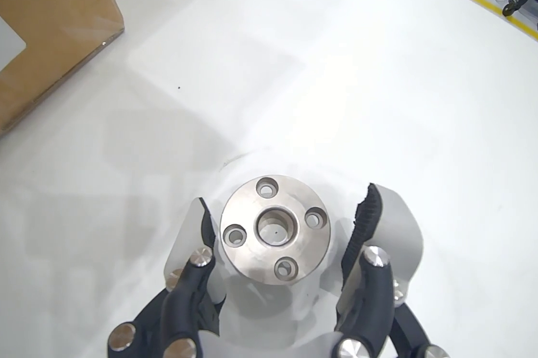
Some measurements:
For the flange, the width is 5.1cm.
The camera is separated from the table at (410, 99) by 17.9cm.
